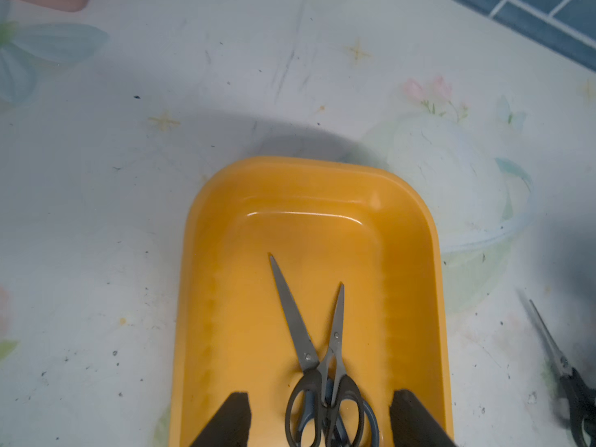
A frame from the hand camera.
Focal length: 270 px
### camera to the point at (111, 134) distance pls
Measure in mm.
Approximately 226 millimeters.

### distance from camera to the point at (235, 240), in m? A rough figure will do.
Approximately 0.22 meters.

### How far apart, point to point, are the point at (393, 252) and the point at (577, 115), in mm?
approx 339 millimeters

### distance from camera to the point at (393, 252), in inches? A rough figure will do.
9 inches, roughly.

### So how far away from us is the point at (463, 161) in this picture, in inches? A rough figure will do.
Approximately 11 inches.

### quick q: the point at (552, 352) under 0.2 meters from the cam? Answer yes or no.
no

